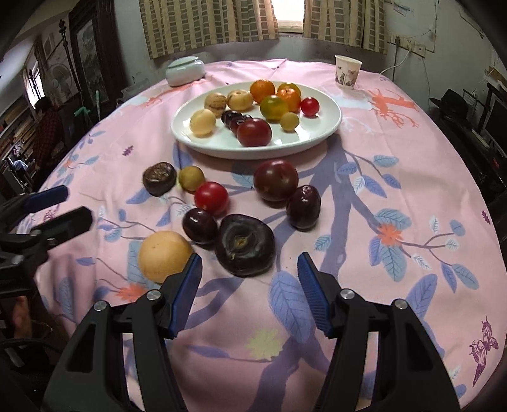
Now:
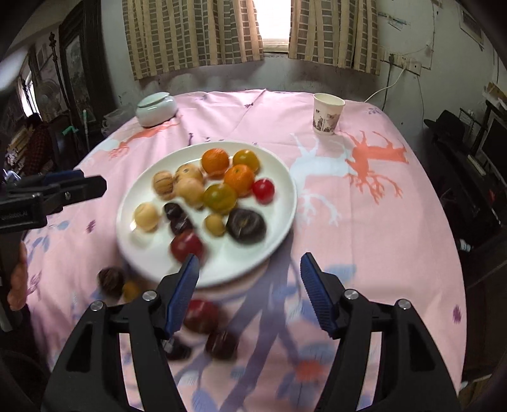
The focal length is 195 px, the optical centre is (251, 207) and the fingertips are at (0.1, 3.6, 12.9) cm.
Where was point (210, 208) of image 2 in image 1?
[264, 114]
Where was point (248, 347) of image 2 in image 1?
[327, 217]
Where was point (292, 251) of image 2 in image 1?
[343, 145]
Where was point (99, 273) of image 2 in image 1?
[143, 172]
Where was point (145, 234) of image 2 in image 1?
[200, 138]
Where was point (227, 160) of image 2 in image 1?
[273, 88]
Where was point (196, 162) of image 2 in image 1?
[245, 90]
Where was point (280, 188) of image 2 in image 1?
[323, 107]
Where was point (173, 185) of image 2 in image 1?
[226, 103]
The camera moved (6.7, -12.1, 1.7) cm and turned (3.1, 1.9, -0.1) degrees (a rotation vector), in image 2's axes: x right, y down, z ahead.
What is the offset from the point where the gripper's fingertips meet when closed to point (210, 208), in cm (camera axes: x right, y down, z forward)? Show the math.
In image 1: (264, 114)
Lens distortion: too large to triangulate
Estimated depth ≈ 24.5 cm
Right of the camera = (x − centre x) × depth / focal length = (210 − 251) × 24.5 / 195 = -5.2 cm
Down from the camera = (y − centre y) × depth / focal length = (208 − 207) × 24.5 / 195 = 0.1 cm
Offset = (right, down, depth) − fingertips = (-5.2, 0.1, 24.5) − (0.1, 3.6, 12.9) = (-5.3, -3.5, 11.6) cm
Between the fingers? no
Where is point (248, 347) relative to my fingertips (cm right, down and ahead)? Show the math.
In image 1: (327, 217)
Lens distortion: too large to triangulate
Estimated depth ≈ 15.5 cm
Right of the camera ≈ -0.2 cm
Down from the camera ≈ 13.8 cm
Offset = (right, down, depth) − fingertips = (-0.2, 13.8, 15.5) − (0.1, 3.6, 12.9) = (-0.3, 10.2, 2.6) cm
Between the fingers? no
